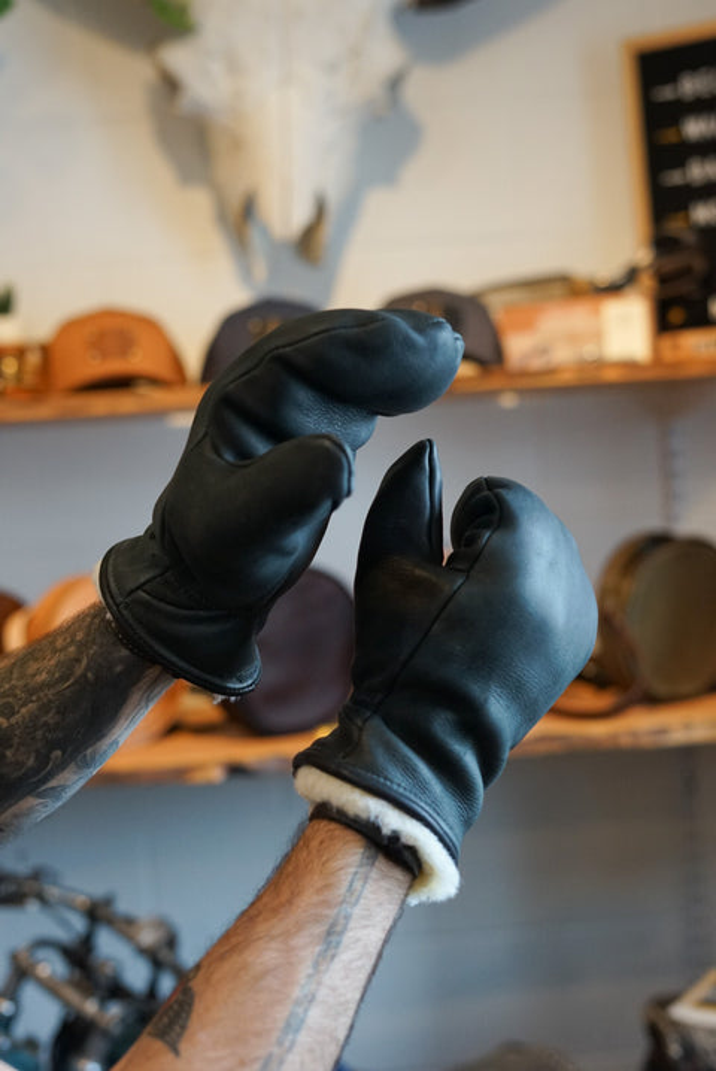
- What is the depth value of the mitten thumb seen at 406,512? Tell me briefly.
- The z-distance from the camera to the mitten thumb seen at 406,512 is 99.7 centimetres.
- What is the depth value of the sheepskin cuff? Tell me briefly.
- The z-distance from the camera to the sheepskin cuff is 93.1 centimetres.
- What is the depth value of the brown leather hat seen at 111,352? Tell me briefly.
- The z-distance from the camera to the brown leather hat seen at 111,352 is 186.3 centimetres.
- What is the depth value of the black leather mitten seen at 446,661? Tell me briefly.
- The z-distance from the camera to the black leather mitten seen at 446,661 is 95.9 centimetres.
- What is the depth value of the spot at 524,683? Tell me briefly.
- The z-distance from the camera to the spot at 524,683 is 97.7 centimetres.
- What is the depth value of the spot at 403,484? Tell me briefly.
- The z-distance from the camera to the spot at 403,484 is 99.0 centimetres.
